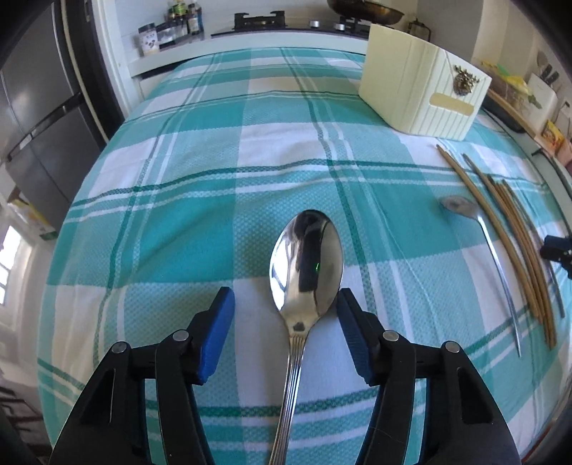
<question>I need to know which is nearer the camera, the point at x=387, y=168 or the point at x=109, y=260.</question>
<answer>point at x=109, y=260</answer>
<question>What depth would a depth sensor at the camera report for the point at x=268, y=400 (cm)?</question>
<answer>9.1</answer>
<question>Where along the depth axis is the point at x=186, y=189, counting from the camera (cm)?</question>
<answer>16.3</answer>
<question>Estimate the distance from the camera to the point at x=134, y=78. Measure in cm.</question>
<answer>41.3</answer>
<question>camera to the point at x=195, y=195 distance pls
Measure in cm.</question>
<answer>15.9</answer>
<question>Find out if the point at x=382, y=336 is farther than 20cm from the camera
(Y/N)</question>
<answer>N</answer>
<question>Tell me how far it is between the point at x=268, y=400 and the point at x=109, y=260. Measure in cm.</question>
<answer>14.5</answer>
<question>How far from the point at x=195, y=195 is the point at x=387, y=168 (cm)?</question>
<answer>16.8</answer>
